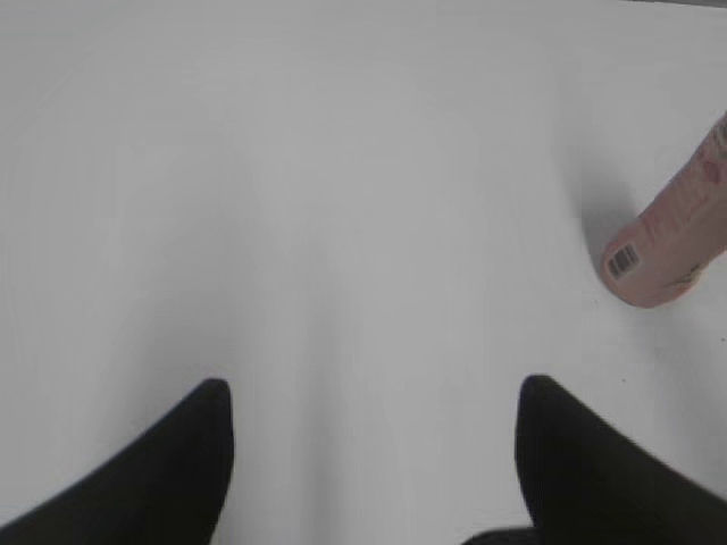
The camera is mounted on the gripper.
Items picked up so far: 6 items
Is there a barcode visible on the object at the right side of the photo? Yes, there is a barcode near its lower end.
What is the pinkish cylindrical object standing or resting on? The pale flat surface.
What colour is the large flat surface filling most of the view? It is white or light grey.
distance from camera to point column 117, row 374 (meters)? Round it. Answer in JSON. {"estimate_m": 0.35}
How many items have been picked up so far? 6 items
